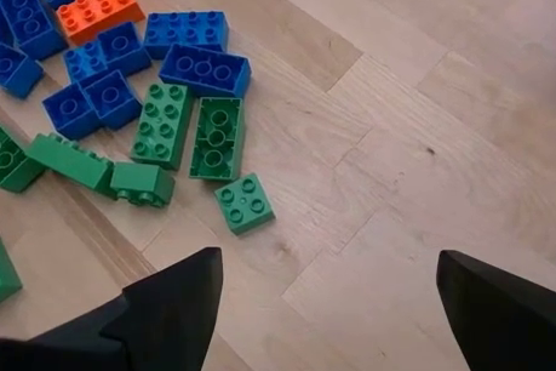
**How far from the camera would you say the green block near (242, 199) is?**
Depth: 27.3 centimeters.

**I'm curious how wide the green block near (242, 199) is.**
It measures about 3.1 centimeters.

